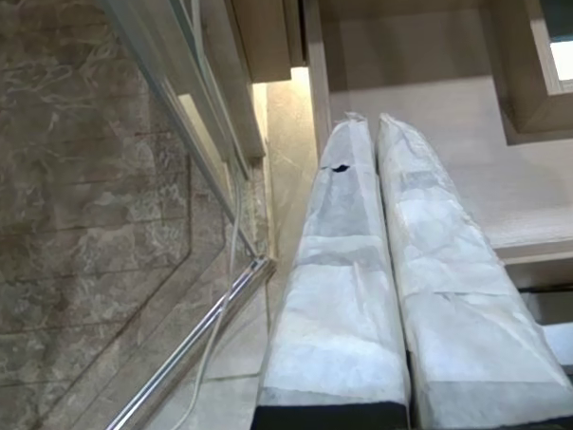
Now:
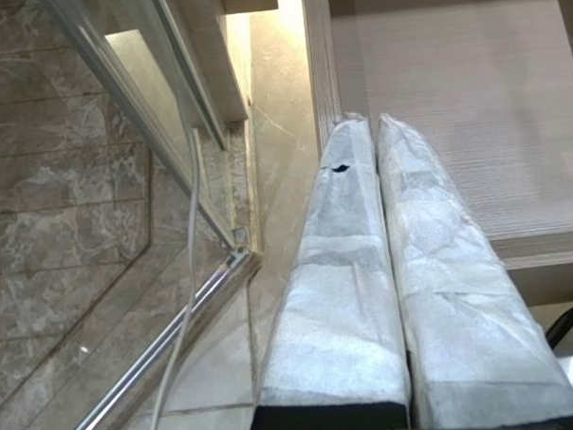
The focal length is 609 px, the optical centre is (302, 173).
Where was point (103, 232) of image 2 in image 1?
[155, 243]
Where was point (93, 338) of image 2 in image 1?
[149, 324]
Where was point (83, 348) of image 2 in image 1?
[140, 332]
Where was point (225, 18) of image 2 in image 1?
[251, 85]
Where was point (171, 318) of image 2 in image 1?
[208, 309]
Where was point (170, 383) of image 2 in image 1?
[208, 358]
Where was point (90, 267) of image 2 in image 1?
[145, 270]
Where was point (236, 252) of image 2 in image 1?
[258, 258]
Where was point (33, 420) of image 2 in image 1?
[106, 384]
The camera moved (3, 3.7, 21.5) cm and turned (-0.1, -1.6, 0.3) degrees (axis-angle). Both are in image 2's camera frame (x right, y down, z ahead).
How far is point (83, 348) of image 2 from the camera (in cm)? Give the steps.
In image 1: (140, 332)
Lens distortion: small
Corrected for the turn = (140, 332) rotated by (0.1, 1.6, -0.3) degrees = (159, 331)
Disparity in x = 159 − 83 = 76 px
Pixels from centre = 159 − 302 = -143 px
Depth = (focal length × move right − pixels from centre × move ahead) ÷ disparity = (609 × 3 − (-143) × 21.5) ÷ 76 = (1827 − (-3074.5)) ÷ 76 = 4901.5 ÷ 76 = 64.5 cm
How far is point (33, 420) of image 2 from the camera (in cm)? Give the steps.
In image 1: (106, 384)
Lens distortion: small
Corrected for the turn = (106, 384) rotated by (0.1, 1.6, -0.3) degrees = (126, 382)
Disparity in x = 126 − 33 = 93 px
Pixels from centre = 126 − 302 = -176 px
Depth = (focal length × move right − pixels from centre × move ahead) ÷ disparity = (609 × 3 − (-176) × 21.5) ÷ 93 = (1827 − (-3784)) ÷ 93 = 5611 ÷ 93 = 60.3 cm
